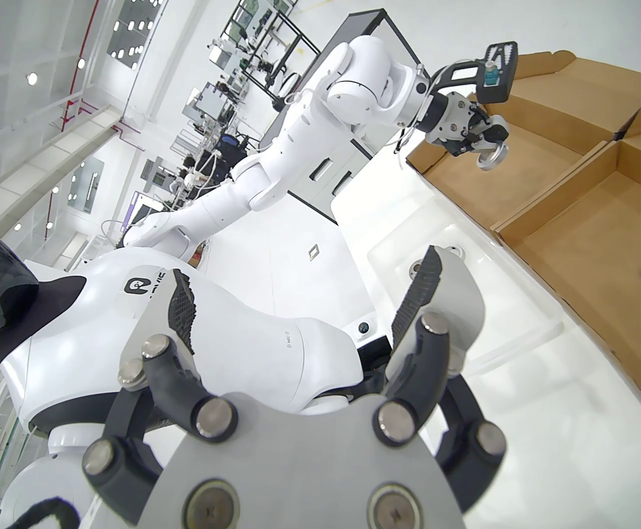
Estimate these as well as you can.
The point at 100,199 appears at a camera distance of 517 cm.
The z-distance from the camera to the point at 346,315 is 162 cm.
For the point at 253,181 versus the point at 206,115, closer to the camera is the point at 253,181.
